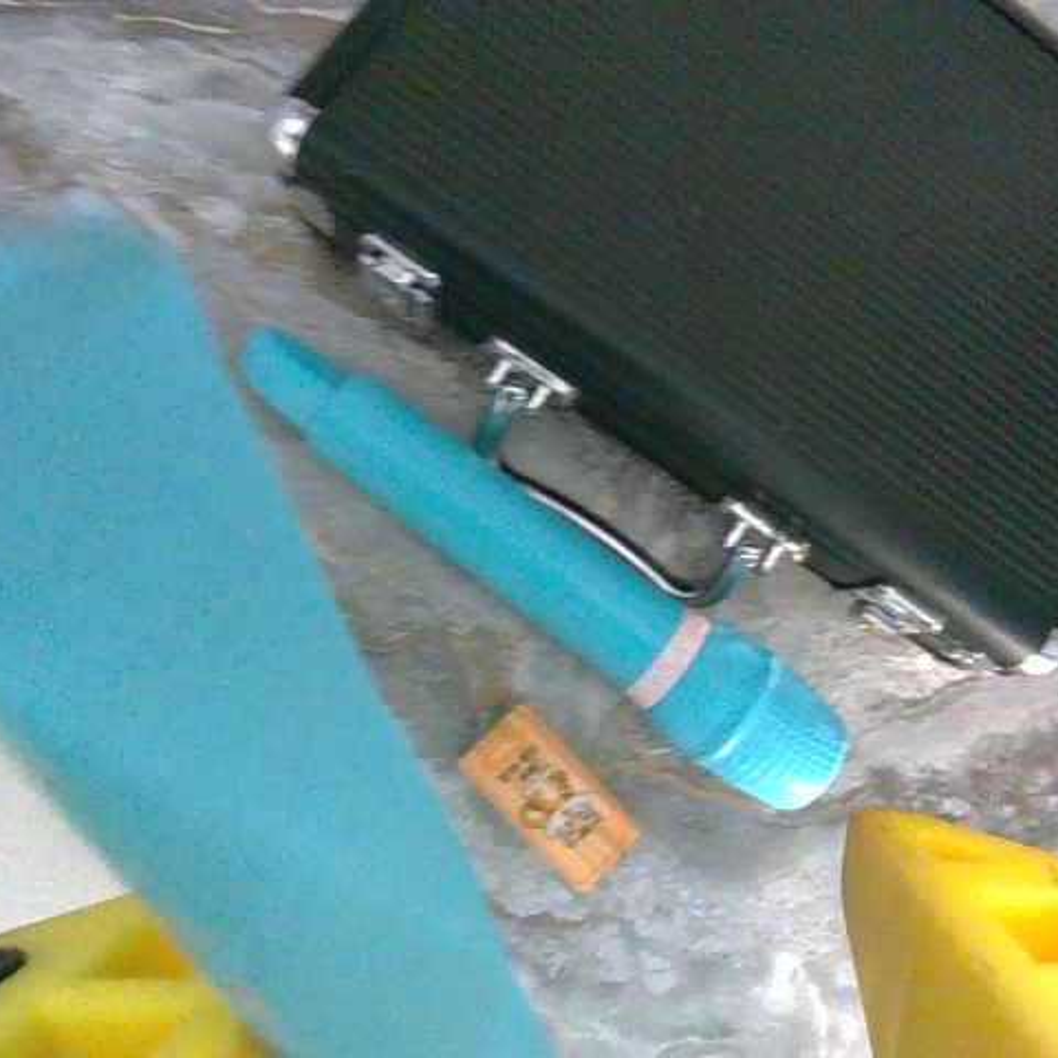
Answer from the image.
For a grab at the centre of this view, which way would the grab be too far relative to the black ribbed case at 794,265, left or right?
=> Left
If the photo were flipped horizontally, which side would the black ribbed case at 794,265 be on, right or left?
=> Left
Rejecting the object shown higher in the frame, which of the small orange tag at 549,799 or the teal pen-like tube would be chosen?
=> The small orange tag
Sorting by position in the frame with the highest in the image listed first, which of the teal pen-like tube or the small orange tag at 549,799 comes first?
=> The teal pen-like tube
